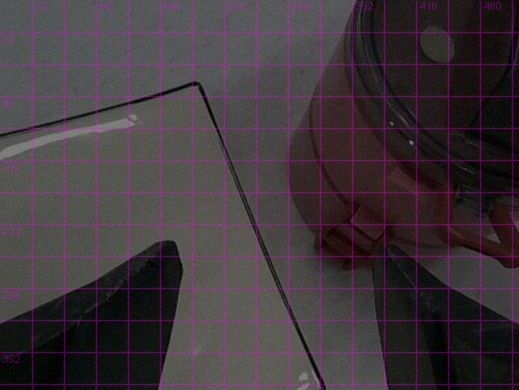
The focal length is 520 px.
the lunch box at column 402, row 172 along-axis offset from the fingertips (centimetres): 7
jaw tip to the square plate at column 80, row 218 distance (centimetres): 21
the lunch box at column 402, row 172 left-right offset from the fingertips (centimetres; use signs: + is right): 5
